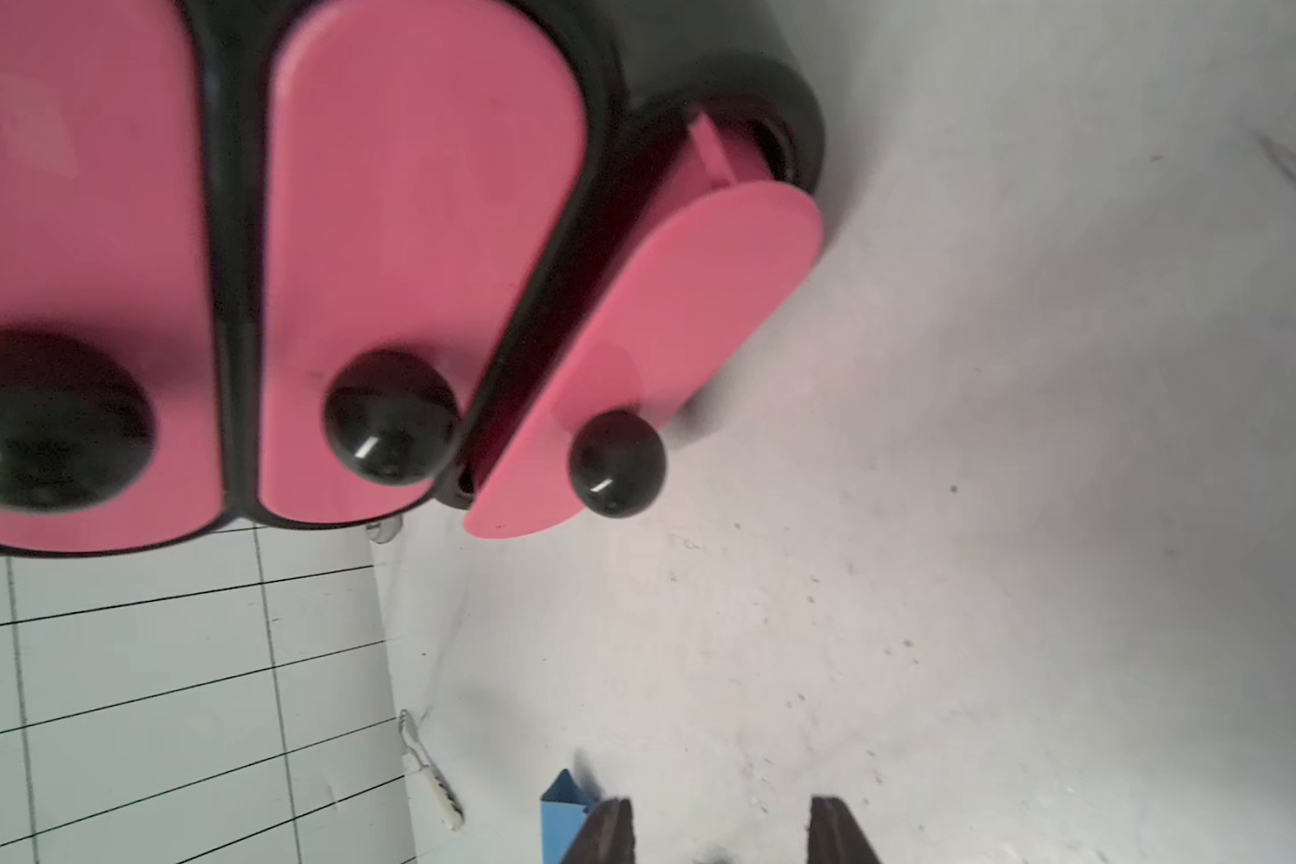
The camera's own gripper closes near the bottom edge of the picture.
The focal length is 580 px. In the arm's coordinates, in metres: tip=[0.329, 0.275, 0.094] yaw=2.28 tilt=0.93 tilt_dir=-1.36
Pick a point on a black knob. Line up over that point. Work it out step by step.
Black knob: at (31, 419)
Where the gripper would land: (953, 709)
Gap right in the picture: about -0.074 m
Gap up in the picture: about 0.062 m
Picture right, in the arm's axes = (cos(yaw), sin(yaw)) = (cos(2.28), sin(2.28)) = (-0.651, 0.759)
Picture up, in the arm's axes = (-sin(yaw), cos(yaw)) = (-0.759, -0.651)
Move = gap right * picture right + gap up * picture up = -0.074 * (-0.651, 0.759) + 0.062 * (-0.759, -0.651) = (0.001, -0.097) m
Goal = tip + move = (0.329, 0.275) + (0.001, -0.097) = (0.330, 0.178) m
Distance to move = sqrt(0.001^2 + (-0.097)^2) = 0.097 m
Lined up already (within 0.02 m)? 0.097 >= 0.02, so no
